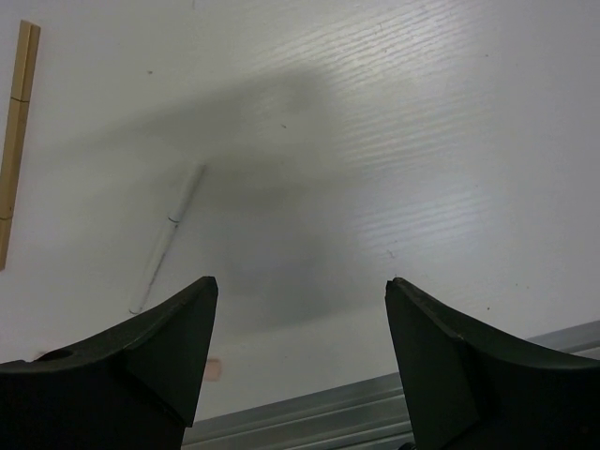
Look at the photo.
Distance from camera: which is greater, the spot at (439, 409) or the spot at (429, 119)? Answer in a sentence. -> I'd go with the spot at (429, 119).
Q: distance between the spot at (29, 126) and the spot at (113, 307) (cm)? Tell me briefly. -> Looks like 12.1 centimeters.
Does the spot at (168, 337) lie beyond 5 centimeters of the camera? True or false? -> true
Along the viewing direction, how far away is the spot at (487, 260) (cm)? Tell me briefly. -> Roughly 23.5 centimeters.
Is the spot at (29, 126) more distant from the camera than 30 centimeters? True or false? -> false
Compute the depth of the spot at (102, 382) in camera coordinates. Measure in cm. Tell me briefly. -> 6.5 centimeters, roughly.
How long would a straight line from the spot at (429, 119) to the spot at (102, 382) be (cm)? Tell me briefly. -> Somewhere around 19.6 centimeters.
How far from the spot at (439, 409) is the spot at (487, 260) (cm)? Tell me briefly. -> Close to 16.7 centimeters.
